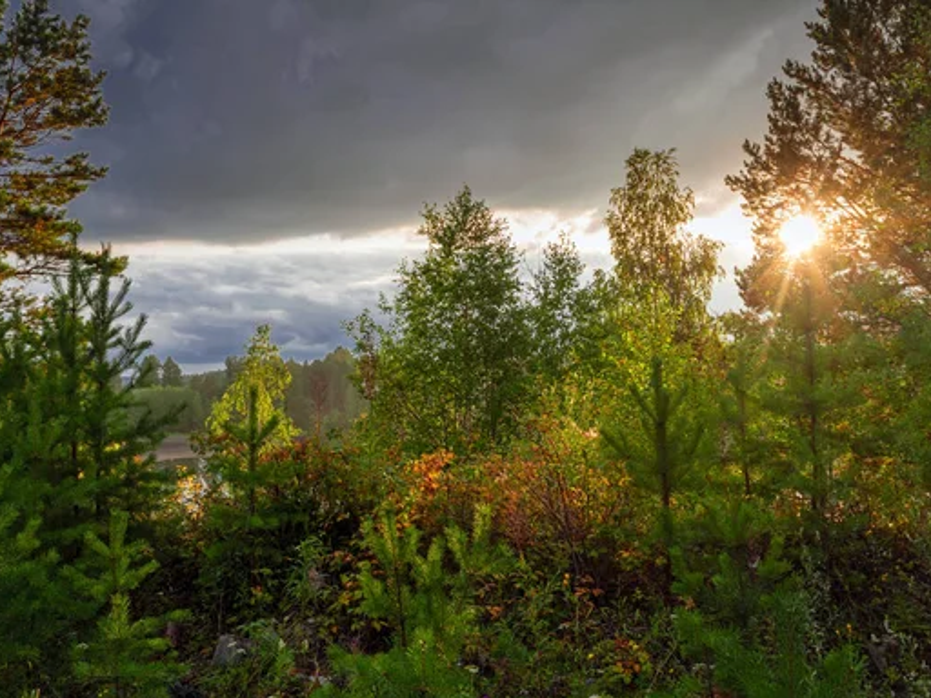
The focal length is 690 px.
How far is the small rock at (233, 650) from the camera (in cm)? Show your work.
Edge pixels: (213, 650), (249, 650)
Actual span ≈ 30.5 cm
Apparent span = 249 - 213 = 36 px
Distance from the camera = focal length × actual span / apparent span = 690 × 30.5 / 36 = 584.6 cm
